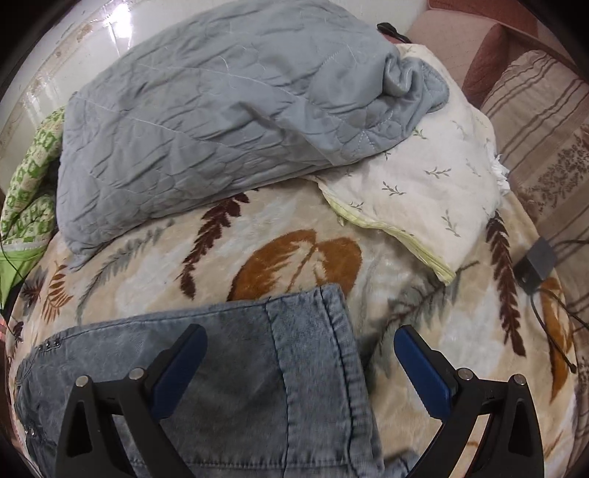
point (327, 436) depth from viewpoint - 0.12 metres
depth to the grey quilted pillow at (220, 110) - 0.18 metres
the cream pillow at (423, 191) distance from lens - 0.19 metres
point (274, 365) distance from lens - 0.17 metres
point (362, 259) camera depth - 0.22 metres
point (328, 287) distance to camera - 0.18 metres
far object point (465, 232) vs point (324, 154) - Point (324, 154)
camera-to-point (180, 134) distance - 0.19 metres
